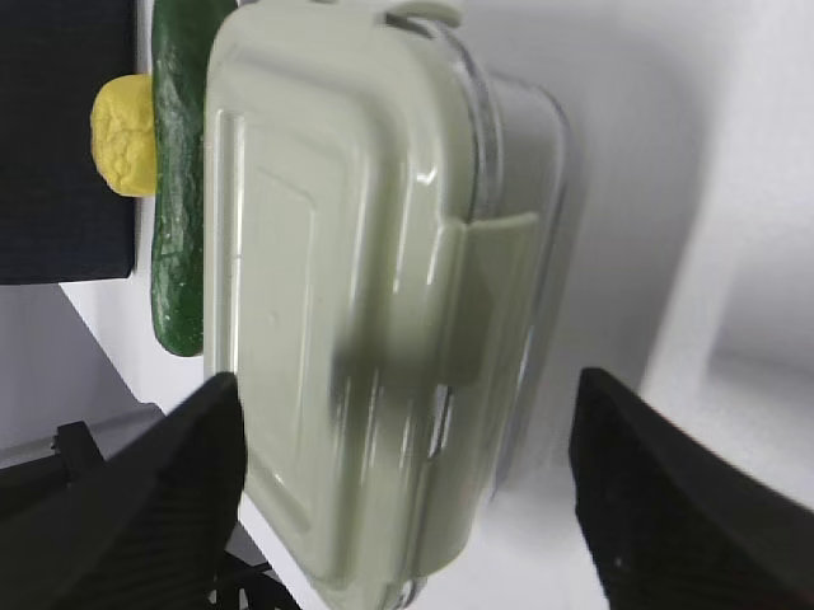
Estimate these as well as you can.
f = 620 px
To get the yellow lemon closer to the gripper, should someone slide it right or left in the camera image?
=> right
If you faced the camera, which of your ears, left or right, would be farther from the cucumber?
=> left
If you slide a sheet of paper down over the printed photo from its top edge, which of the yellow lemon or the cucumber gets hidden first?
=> the cucumber
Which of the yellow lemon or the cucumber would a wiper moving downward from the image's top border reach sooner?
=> the cucumber
